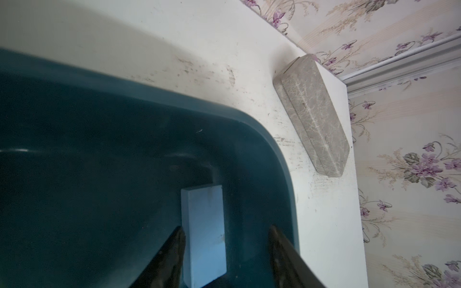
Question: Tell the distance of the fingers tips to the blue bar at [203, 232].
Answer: 2.7 centimetres

